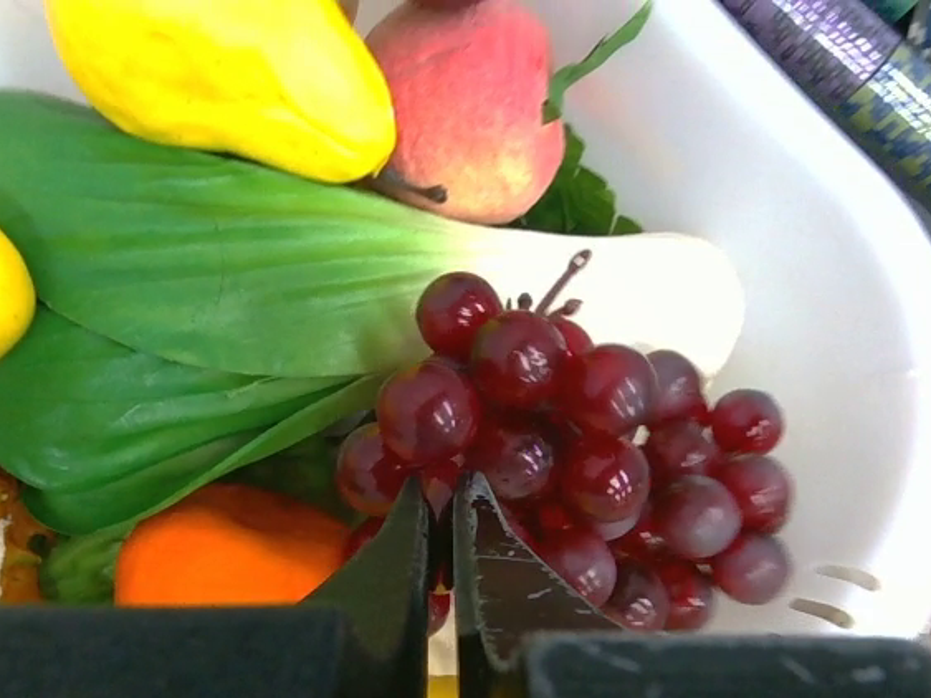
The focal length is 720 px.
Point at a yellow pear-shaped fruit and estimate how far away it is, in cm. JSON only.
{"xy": [243, 78], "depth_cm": 17.1}
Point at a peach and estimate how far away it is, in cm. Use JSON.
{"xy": [463, 58], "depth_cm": 19.4}
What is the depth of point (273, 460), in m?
0.233
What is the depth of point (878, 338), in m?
0.194
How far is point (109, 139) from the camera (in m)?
0.188
